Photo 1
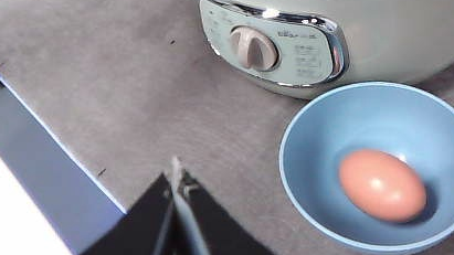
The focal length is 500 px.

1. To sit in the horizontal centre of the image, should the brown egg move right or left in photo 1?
left
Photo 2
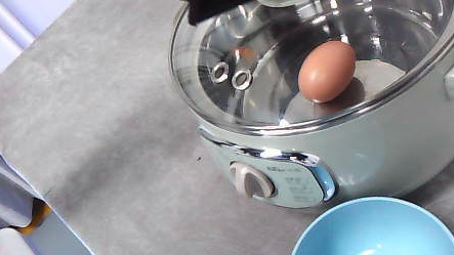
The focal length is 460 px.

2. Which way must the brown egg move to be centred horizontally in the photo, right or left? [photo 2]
left
